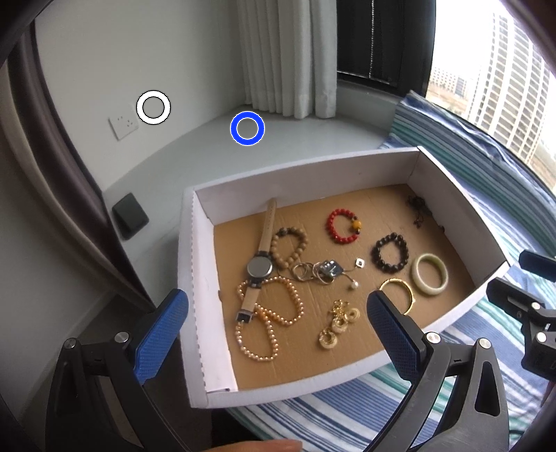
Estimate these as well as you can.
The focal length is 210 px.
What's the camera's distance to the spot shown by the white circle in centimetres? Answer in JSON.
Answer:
{"answer_cm": 52.4}
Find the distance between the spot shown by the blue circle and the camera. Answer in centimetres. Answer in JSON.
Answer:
{"answer_cm": 64.0}
